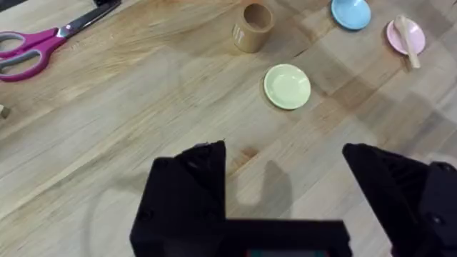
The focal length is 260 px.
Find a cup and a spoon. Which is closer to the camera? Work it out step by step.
Cup: pixel (253, 28), depth ~ 39.3 cm
Spoon: pixel (408, 40), depth ~ 48.5 cm
Depths: 39.3 < 48.5
Closer: cup
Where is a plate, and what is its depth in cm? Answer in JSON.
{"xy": [394, 33], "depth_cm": 49.1}
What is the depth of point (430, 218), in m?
0.13
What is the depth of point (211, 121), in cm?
40.1
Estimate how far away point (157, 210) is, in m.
0.12
